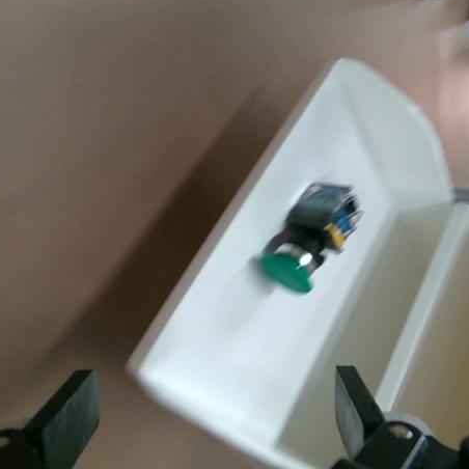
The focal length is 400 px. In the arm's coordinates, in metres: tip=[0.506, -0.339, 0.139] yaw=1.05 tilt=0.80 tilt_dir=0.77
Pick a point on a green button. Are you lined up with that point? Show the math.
Green button: at (280, 267)
Going straight down, the gripper lands at: (71, 277)
Gap right in the picture ≈ 0.103 m
Gap up in the picture ≈ 0.001 m
Picture right, in the arm's axes = (cos(yaw), sin(yaw)) = (cos(1.05), sin(1.05)) = (0.498, 0.867)
Picture up, in the arm's axes = (-sin(yaw), cos(yaw)) = (-0.867, 0.498)
Move = gap right · picture right + gap up · picture up = 0.103 · (0.498, 0.867) + 0.001 · (-0.867, 0.498) = (0.050, 0.090) m
New position = tip + move = (0.506, -0.339) + (0.050, 0.090) = (0.556, -0.249) m
Distance to move = √(0.050² + 0.090²) = 0.103 m
Lined up (within 0.02 m)? 0.103 ≥ 0.02, so no
